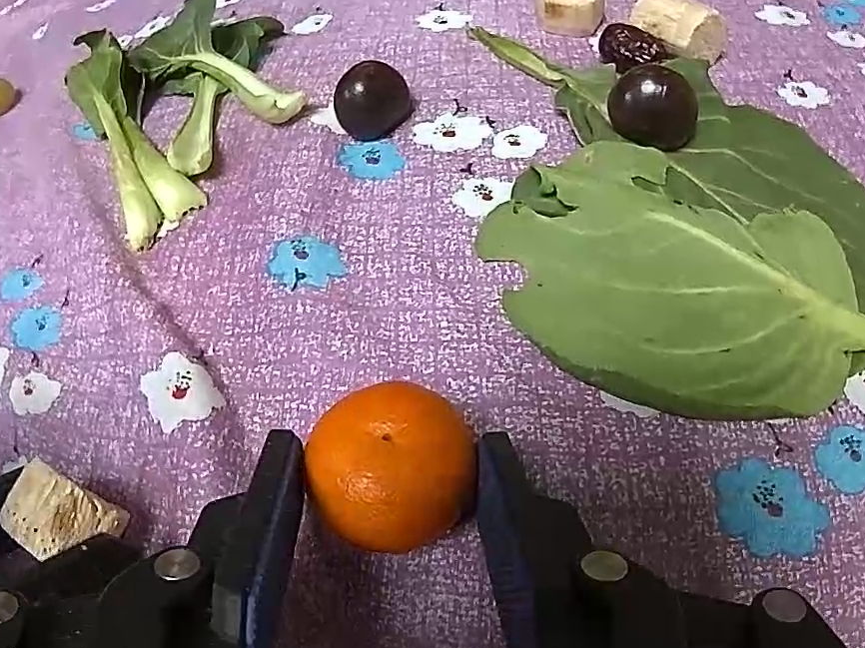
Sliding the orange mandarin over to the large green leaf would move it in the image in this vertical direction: up.
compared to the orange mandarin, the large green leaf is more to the right in this shot.
